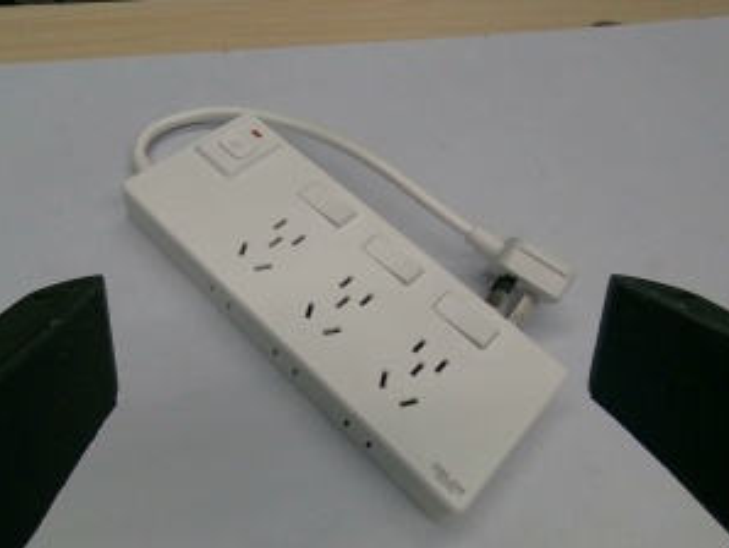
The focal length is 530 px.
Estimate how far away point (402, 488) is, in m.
0.22
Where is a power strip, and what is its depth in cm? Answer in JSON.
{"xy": [338, 324], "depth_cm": 23.3}
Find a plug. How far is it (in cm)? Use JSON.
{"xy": [532, 270], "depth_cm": 25.0}
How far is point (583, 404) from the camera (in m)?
0.25
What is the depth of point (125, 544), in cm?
20.2
